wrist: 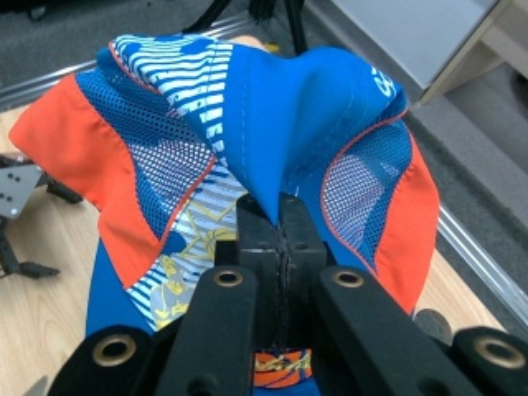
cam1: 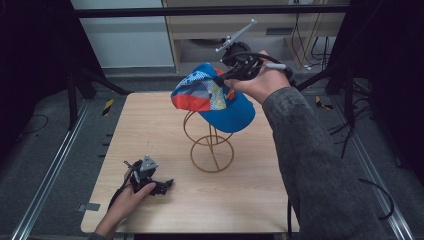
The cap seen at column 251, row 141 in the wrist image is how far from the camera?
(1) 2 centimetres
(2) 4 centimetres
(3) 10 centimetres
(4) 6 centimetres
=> (3)
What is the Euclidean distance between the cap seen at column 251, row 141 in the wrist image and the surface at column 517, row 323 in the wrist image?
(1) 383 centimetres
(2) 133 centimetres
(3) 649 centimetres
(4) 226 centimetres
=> (2)
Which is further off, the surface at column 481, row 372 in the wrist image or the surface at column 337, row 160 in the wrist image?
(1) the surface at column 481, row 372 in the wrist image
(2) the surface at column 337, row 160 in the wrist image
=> (2)
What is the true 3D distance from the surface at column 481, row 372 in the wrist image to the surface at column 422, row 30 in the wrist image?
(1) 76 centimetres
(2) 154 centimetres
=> (2)
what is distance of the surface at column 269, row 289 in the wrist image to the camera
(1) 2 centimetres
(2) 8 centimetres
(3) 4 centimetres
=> (2)
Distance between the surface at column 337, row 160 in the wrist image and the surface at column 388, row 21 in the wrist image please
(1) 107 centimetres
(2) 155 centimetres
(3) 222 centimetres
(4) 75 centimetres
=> (2)
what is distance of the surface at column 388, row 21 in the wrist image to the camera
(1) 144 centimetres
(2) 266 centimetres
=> (1)
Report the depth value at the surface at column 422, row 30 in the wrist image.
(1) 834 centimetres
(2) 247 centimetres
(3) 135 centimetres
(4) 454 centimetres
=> (3)
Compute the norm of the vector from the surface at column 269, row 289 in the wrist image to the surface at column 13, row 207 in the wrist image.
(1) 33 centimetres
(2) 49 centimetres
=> (1)
